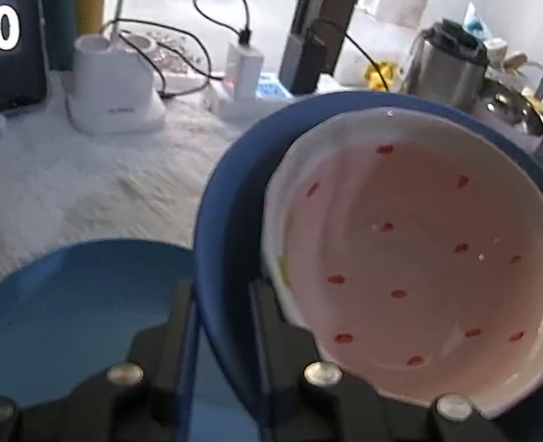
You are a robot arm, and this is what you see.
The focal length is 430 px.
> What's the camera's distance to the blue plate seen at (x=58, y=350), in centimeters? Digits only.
22.7
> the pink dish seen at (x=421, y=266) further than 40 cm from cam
no
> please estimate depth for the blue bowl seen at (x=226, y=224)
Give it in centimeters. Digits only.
13.6
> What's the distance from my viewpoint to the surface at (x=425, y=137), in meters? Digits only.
0.174
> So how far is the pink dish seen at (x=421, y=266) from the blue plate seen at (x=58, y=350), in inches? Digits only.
8.1
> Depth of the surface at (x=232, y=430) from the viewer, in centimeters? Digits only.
22.0
